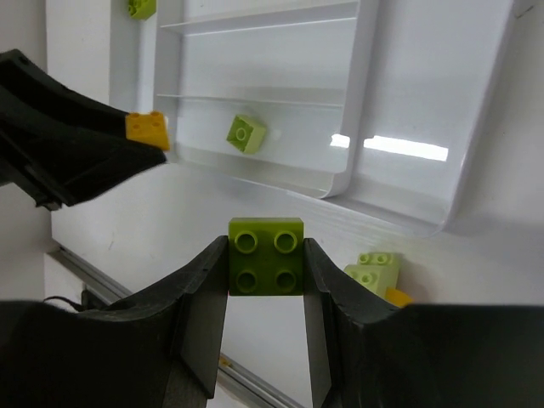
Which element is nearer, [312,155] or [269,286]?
[269,286]

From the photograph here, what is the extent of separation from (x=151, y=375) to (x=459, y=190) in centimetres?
25.6

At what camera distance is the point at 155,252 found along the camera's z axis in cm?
51.4

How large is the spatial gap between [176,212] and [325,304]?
42.5 cm

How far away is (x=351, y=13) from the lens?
28.9cm

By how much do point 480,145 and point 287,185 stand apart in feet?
0.581

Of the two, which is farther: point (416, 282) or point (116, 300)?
point (116, 300)

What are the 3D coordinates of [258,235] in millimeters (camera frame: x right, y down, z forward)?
(-9, 14, 139)

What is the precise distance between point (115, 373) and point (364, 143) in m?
0.277

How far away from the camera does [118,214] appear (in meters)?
0.570

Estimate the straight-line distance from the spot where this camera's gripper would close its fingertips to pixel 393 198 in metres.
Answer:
0.174

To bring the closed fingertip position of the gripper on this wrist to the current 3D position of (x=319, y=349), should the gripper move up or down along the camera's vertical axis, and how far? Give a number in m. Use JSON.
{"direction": "down", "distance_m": 0.018}

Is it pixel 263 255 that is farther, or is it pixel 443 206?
pixel 443 206

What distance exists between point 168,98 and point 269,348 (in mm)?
336

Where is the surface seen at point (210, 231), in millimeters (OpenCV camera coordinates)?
(-90, 39, 433)

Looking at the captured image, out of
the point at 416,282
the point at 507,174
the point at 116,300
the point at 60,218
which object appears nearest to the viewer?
the point at 507,174

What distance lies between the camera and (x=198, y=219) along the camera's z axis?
0.445 meters

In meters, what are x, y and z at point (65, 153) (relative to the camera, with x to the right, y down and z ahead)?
(-0.160, -0.036, 0.246)

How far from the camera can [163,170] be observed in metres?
0.480

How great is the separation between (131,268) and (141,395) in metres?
0.556

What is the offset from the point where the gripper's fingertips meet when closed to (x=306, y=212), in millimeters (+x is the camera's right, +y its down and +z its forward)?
(33, -7, 194)

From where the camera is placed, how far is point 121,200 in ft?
1.827

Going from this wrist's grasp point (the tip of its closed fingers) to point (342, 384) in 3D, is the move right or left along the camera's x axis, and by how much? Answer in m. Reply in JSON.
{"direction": "right", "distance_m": 0.018}

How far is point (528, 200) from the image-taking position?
0.763 feet

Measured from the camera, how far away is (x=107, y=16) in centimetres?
52.7

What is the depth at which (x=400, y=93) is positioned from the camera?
27.4cm

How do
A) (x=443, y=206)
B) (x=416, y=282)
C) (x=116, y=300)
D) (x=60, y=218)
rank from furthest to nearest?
(x=60, y=218) > (x=116, y=300) > (x=416, y=282) > (x=443, y=206)
